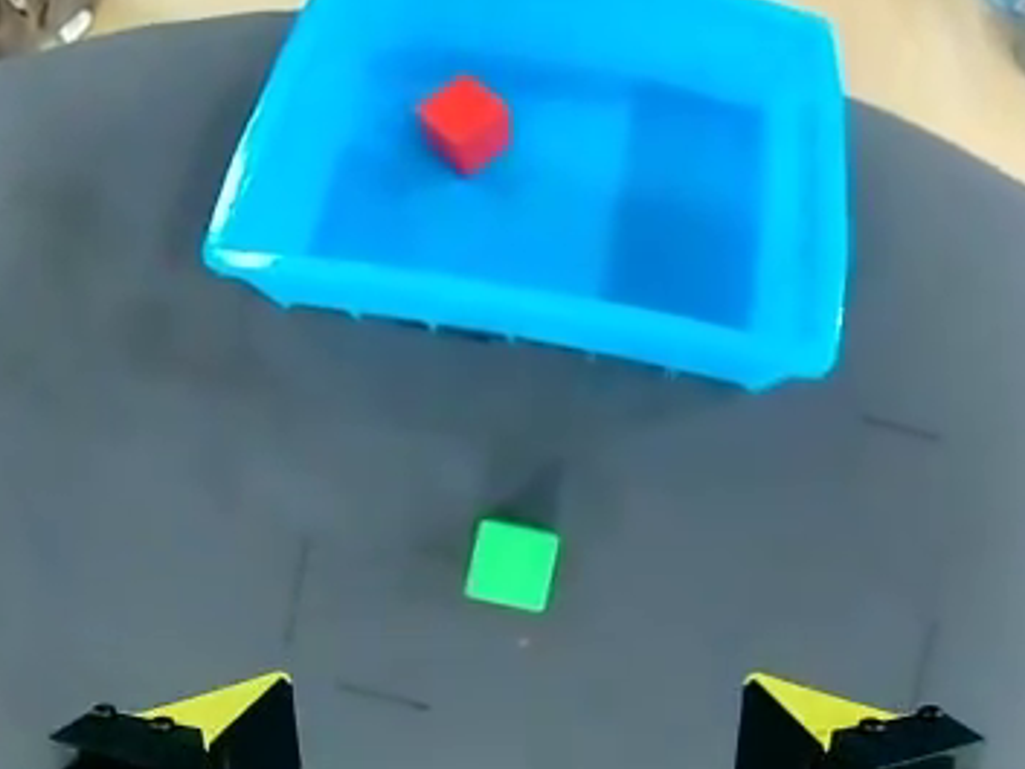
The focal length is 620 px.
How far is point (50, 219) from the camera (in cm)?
26.1
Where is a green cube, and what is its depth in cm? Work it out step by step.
Location: (515, 564)
Edges: (472, 556), (554, 573)
Size in pixels = √((554 − 472)² + (573 − 556)²) = 84 px
True size ≈ 3.1 cm
Distance from the camera = focal length × true size ÷ size in pixels = 620 × 3.1 ÷ 84 = 22.9 cm
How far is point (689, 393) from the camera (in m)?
0.256
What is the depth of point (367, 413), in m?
0.257
